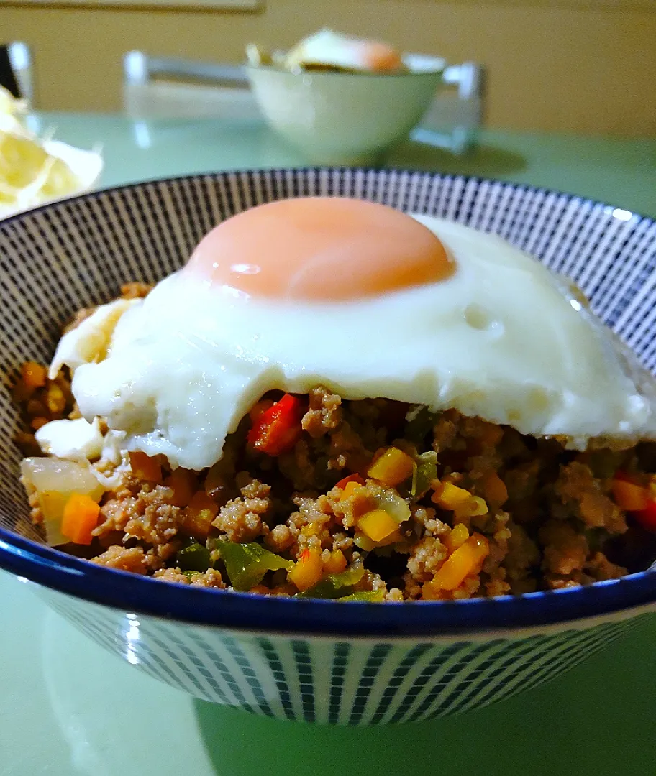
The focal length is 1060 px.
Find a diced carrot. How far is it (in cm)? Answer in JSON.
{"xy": [460, 564], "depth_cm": 17.8}
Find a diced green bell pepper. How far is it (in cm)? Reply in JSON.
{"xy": [249, 562], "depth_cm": 18.2}
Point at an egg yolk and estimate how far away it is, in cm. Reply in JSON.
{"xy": [319, 251], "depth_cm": 20.5}
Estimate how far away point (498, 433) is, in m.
0.195
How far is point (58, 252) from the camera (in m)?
0.239
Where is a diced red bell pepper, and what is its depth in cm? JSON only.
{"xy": [278, 426], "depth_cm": 19.0}
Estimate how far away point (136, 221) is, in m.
0.257
